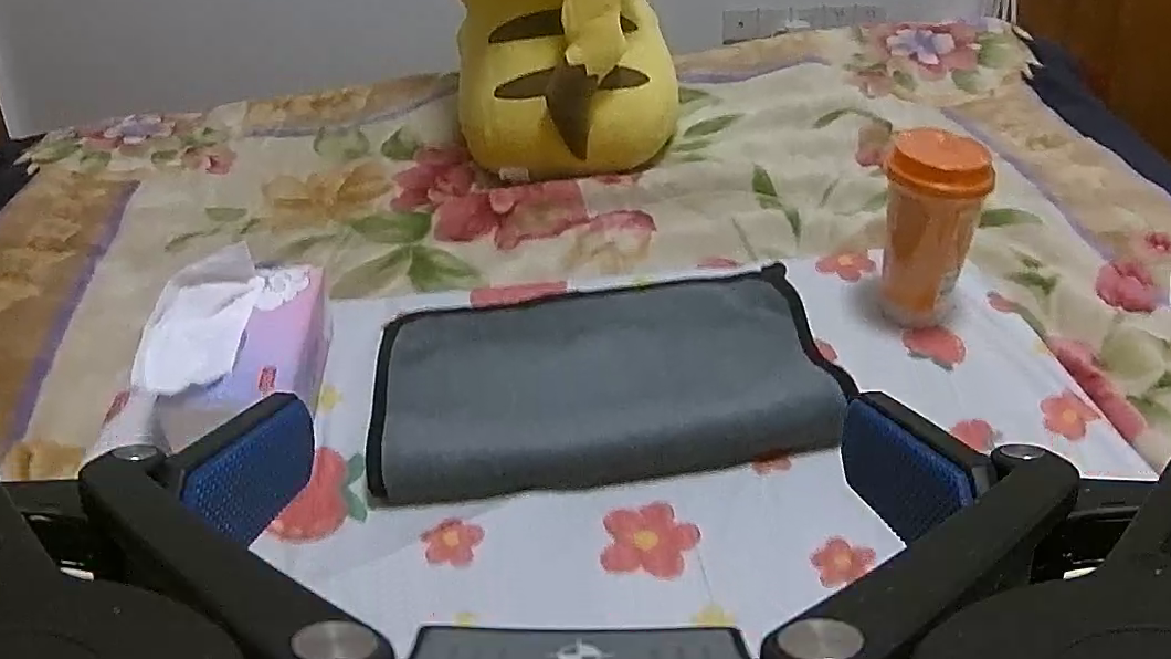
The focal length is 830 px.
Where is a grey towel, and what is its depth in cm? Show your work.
Location: (599, 386)
Edge pixels: (371, 415), (824, 361)
Size in the image = sqrt((824 - 371)**2 + (415 - 361)**2) = 456 px
True size ~ 29.2 cm
Distance from the camera = focal length * true size / size in the image = 830 * 29.2 / 456 = 53.1 cm
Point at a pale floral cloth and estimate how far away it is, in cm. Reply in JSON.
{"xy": [643, 552], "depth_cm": 40.7}
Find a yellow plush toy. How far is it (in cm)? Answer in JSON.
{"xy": [566, 21], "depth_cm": 74.5}
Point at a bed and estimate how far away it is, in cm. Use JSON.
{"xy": [1074, 154], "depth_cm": 83.4}
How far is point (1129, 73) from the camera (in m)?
1.42
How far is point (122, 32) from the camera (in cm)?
162.5
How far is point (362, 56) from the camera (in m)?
1.75
